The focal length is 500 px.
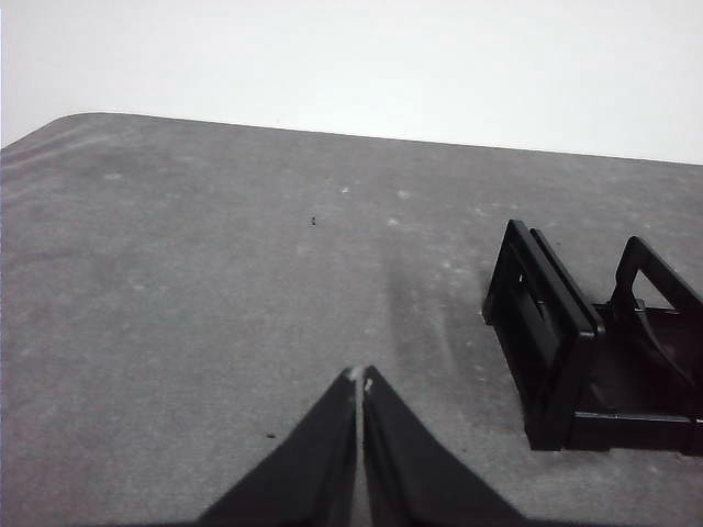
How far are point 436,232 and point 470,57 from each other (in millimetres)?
299

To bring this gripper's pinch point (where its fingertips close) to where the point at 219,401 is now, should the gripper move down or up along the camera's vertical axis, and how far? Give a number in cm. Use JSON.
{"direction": "down", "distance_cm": 4.5}

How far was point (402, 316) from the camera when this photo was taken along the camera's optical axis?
35.3 cm

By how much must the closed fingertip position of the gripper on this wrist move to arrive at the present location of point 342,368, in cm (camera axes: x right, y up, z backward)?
(-1.2, -3.4, -18.0)

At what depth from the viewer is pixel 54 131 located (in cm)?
61.1

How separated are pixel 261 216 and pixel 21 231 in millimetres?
193

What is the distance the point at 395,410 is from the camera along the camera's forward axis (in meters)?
0.098

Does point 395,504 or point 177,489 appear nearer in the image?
point 395,504

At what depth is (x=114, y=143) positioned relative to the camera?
0.595 metres

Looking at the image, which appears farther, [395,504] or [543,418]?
[543,418]

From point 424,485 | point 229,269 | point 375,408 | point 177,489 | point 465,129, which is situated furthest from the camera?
point 465,129

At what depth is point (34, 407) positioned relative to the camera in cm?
25.7

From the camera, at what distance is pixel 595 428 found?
260 mm

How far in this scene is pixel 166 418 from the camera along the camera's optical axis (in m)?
0.260

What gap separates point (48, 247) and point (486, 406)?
342mm

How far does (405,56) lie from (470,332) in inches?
17.07

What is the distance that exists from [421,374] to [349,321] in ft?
0.215

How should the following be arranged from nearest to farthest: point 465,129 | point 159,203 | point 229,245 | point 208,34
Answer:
point 229,245 < point 159,203 < point 208,34 < point 465,129

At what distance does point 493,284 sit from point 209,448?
0.211 m

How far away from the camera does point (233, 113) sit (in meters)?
0.686

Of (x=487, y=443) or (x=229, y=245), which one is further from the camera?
(x=229, y=245)

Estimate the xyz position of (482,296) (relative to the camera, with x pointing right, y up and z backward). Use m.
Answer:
(0.095, -0.025, -0.385)

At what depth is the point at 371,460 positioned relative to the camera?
0.104 metres

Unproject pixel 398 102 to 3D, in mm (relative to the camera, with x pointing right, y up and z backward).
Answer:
(52, 218, -674)

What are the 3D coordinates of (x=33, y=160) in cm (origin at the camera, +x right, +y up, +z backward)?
(-34.5, 10.9, -52.9)

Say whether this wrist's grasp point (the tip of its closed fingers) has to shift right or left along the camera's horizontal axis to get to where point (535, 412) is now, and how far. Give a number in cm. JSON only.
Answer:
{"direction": "right", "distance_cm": 9.3}

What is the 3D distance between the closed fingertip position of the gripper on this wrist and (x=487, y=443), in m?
0.170
